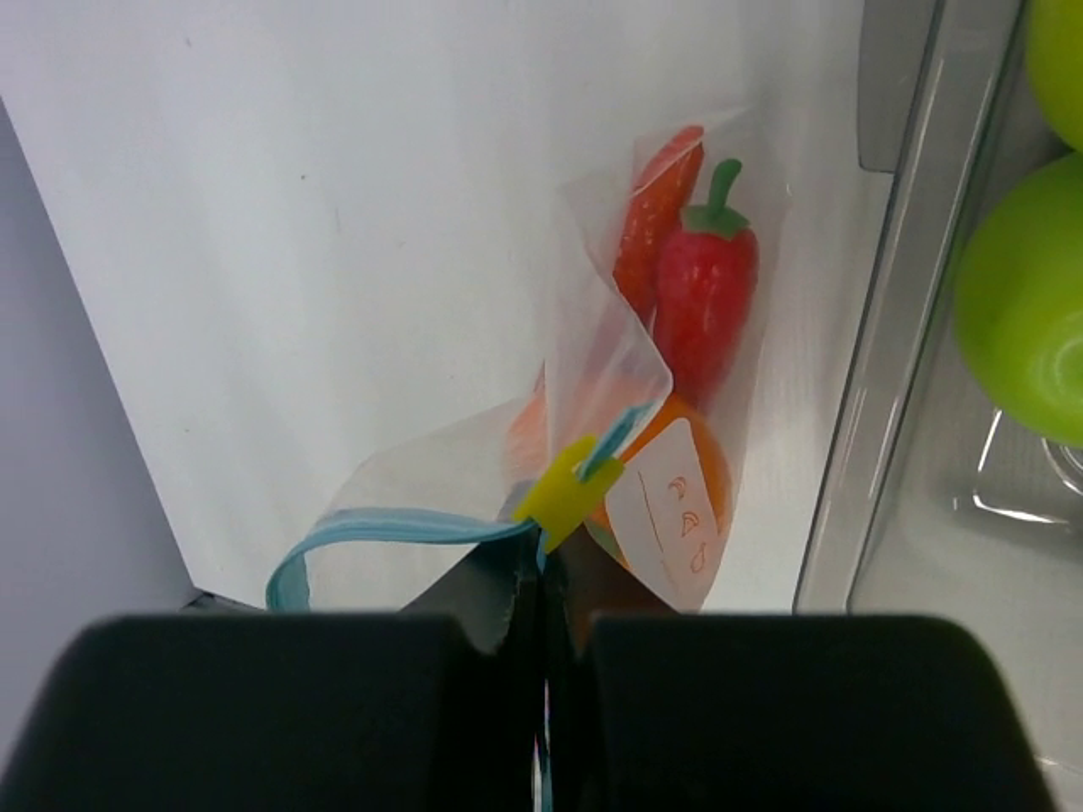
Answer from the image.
(1) Would a depth camera at this viewpoint give the green apple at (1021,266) a greater depth reading than the red chili at (708,266)?
Solution: No
(2) To find the green apple in a copy of this photo flipped top-to-bottom, should you look on the left or right?
Solution: Right
(3) Is it untrue that the green apple is not right of the red chili at (708,266)?
Solution: Yes
(4) If a function returns true when its first argument is farther from the camera, does `check(the red chili at (708,266), the green apple)` return true?
Solution: Yes
